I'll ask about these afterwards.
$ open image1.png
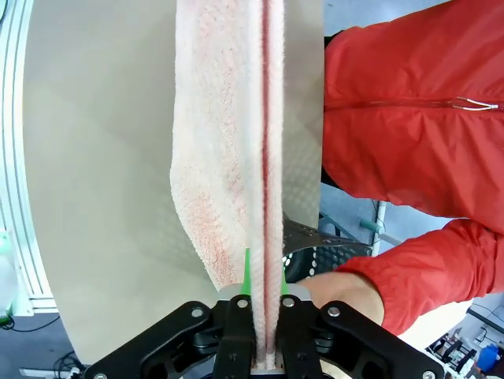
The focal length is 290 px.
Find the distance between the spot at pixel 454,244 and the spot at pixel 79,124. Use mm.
624
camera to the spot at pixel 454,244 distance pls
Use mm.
339
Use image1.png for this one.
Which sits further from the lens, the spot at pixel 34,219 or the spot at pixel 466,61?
spot at pixel 34,219
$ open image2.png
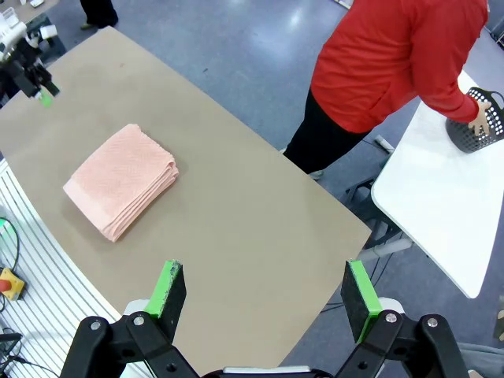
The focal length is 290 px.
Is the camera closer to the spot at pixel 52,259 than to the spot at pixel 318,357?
Yep
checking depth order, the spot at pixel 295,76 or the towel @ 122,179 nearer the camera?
towel @ 122,179
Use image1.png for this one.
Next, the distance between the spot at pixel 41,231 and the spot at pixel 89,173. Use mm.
152
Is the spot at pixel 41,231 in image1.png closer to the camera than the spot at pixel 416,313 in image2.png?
Yep
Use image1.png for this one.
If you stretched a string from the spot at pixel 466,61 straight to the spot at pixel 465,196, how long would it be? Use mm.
195
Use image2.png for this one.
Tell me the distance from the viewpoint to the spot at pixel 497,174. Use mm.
969
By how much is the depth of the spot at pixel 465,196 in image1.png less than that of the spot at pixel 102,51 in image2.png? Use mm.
494
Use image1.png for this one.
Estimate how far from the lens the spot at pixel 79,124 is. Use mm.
415
